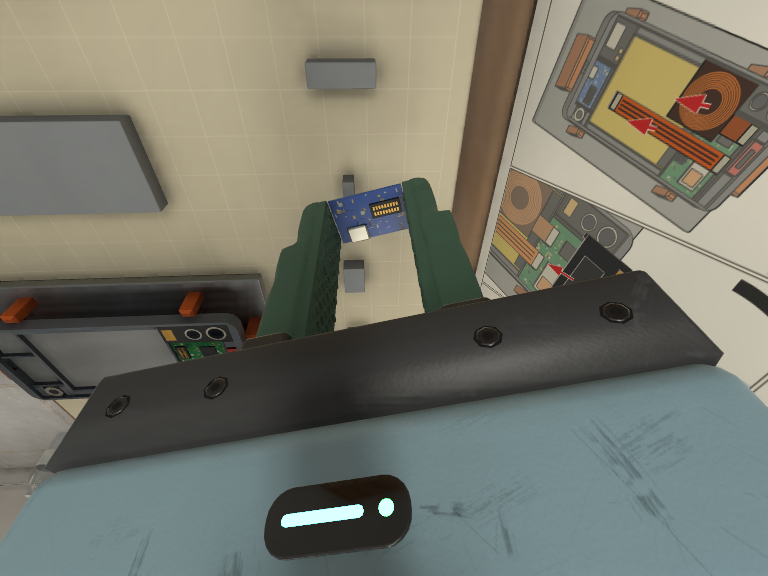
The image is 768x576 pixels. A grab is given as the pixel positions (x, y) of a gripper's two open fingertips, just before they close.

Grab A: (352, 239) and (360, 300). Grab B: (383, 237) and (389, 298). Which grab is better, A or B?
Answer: A

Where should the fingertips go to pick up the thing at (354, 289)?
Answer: [[327, 273], [380, 271]]

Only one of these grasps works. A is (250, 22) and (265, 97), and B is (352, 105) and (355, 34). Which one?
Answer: B

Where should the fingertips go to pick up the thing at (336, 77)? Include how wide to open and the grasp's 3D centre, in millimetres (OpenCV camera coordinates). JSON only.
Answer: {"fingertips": [[338, 24], [343, 112]], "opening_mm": 33, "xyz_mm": [-19, -96, 157]}

